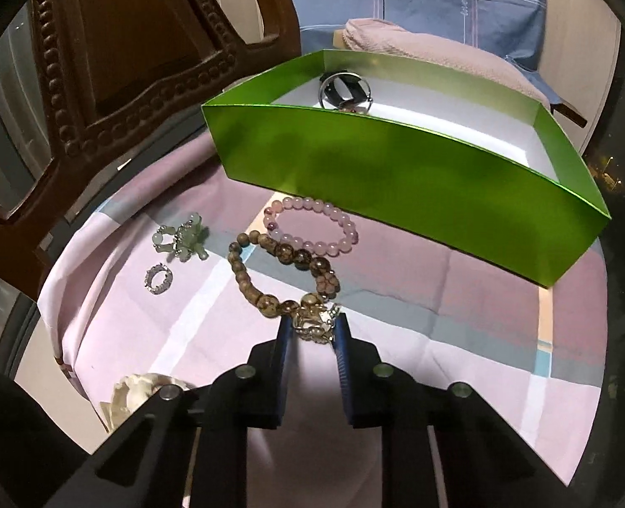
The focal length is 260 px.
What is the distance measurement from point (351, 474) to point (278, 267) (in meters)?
0.121

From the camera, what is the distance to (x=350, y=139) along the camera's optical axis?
0.128 meters

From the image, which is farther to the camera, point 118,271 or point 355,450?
point 118,271

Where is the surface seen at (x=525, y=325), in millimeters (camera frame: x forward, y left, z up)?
(112, -129, -43)

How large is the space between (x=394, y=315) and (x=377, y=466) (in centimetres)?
8.0

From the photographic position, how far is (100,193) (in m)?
0.148

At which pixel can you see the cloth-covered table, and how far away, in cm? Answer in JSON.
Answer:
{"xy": [445, 332], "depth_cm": 12.0}

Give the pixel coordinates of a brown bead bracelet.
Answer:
(273, 274)

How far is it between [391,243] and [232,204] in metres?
0.120

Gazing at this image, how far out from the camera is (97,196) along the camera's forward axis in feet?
0.483

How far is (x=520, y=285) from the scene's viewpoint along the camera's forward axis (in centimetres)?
12.7

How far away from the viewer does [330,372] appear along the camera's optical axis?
115 millimetres

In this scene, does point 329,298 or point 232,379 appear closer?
point 232,379

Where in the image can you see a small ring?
(158, 280)

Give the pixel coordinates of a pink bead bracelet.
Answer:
(315,230)

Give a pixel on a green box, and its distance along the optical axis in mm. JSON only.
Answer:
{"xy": [403, 173], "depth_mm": 129}

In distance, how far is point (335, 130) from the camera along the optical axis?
128 mm

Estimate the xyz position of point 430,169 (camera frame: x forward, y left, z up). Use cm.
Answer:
(11.8, -6.1, 4.4)

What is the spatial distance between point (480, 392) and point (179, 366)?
0.162 meters

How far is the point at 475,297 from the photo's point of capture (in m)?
0.128

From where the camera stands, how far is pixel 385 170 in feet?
0.437

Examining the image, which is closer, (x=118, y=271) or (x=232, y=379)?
(x=232, y=379)
